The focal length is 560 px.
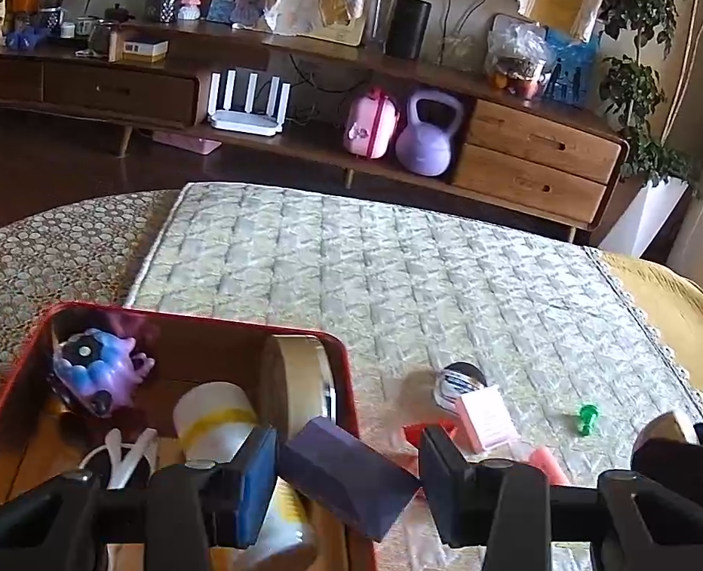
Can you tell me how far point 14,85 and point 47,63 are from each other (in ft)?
0.563

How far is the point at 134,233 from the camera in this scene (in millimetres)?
513

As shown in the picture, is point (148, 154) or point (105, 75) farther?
point (148, 154)

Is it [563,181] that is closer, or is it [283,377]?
[283,377]

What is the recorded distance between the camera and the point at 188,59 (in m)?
1.709

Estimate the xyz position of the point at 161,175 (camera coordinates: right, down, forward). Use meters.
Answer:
(-0.611, -0.358, 1.731)

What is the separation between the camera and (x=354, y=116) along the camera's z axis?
1.677m

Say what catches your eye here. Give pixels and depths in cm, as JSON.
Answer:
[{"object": "white-and-yellow bottle", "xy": [217, 423], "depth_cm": 27.2}, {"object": "TV cabinet", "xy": [277, 102], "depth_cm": 179.6}, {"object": "purple toy", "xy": [100, 370], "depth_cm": 28.1}, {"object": "pink box", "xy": [486, 419], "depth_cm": 37.1}, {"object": "green pin", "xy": [588, 415], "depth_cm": 40.4}, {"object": "tape roll", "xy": [296, 385], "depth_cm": 27.1}]

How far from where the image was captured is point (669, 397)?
0.465 m

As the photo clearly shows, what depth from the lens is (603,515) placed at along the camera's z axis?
0.256 ft

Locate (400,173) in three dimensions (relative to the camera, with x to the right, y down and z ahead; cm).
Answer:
(14.9, -34.4, 171.5)

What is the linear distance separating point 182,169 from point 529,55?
1181 millimetres

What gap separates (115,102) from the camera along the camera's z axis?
166.3 centimetres

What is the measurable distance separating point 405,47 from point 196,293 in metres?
1.572

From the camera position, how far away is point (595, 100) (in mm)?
1807

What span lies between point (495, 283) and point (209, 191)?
0.316 metres

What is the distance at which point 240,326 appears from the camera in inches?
12.81

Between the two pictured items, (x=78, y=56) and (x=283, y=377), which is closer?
(x=283, y=377)
